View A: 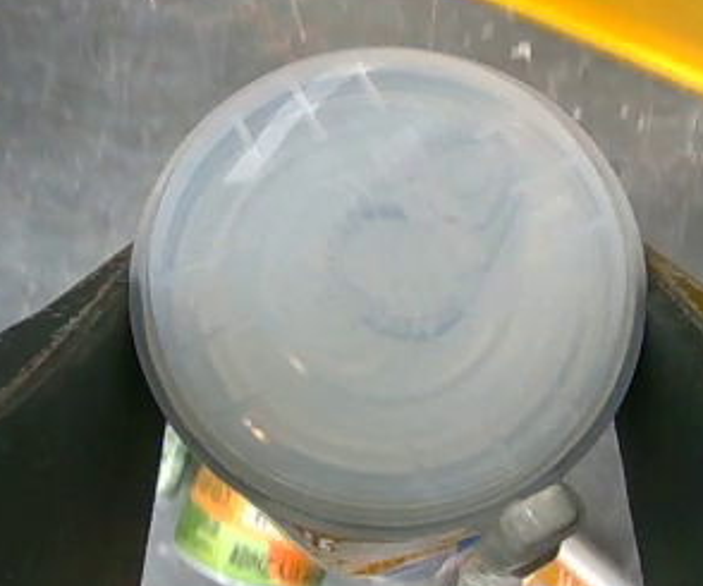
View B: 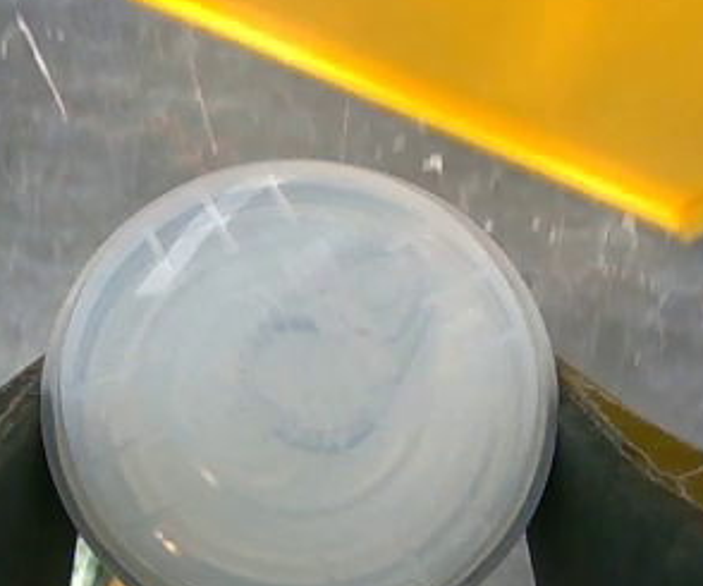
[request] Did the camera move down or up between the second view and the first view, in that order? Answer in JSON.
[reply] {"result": "down"}
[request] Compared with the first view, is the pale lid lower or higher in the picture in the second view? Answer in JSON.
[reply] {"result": "lower"}
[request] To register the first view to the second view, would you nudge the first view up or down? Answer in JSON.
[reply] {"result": "down"}
